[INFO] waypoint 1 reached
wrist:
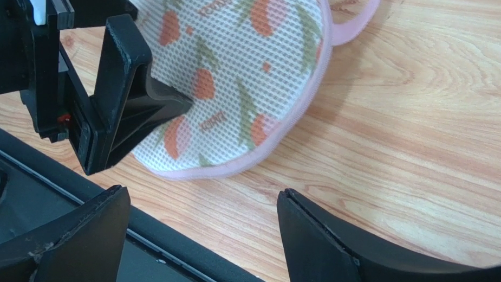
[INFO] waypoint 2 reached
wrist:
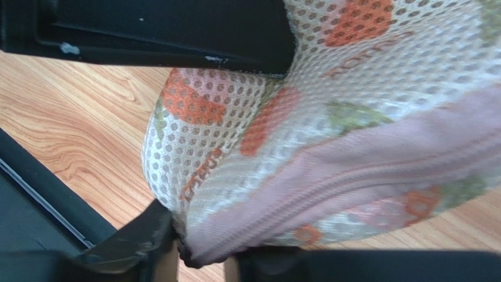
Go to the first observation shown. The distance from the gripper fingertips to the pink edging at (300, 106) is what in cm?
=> 9.8 centimetres
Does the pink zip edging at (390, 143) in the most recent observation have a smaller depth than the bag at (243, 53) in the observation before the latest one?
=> yes
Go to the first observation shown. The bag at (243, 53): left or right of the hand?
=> right
